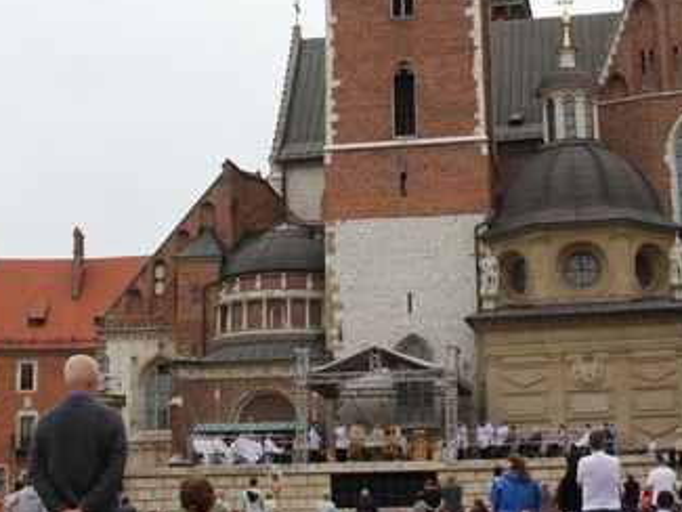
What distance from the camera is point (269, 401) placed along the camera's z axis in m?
42.0

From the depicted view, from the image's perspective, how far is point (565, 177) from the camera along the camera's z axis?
4088cm

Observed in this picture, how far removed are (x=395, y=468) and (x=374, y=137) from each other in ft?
42.2

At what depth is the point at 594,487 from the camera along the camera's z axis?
1488 cm

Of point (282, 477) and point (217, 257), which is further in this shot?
point (217, 257)

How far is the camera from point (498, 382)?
38867 mm

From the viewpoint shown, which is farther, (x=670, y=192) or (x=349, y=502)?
(x=670, y=192)

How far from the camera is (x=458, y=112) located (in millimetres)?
42134

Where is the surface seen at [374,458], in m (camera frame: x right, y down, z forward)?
(0.87, 5.22, 34.51)

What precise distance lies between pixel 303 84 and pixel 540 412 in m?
19.3

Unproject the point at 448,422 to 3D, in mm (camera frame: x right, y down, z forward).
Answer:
(2936, 4564, 36526)

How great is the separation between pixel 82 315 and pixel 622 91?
98.5ft

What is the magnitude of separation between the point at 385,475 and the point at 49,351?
105ft

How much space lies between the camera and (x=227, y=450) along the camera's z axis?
3697 centimetres

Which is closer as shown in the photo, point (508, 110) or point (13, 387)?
point (508, 110)

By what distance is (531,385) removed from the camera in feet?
127

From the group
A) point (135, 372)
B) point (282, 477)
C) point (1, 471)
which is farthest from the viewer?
point (1, 471)

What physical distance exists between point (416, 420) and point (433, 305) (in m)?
4.12

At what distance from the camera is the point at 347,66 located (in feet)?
142

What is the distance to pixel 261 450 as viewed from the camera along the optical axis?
1438 inches

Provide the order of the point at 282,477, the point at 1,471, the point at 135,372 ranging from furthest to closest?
the point at 1,471, the point at 135,372, the point at 282,477

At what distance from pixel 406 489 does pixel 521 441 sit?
4436 mm

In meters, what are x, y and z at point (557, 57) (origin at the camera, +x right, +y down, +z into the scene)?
(8.35, -7.66, 51.26)
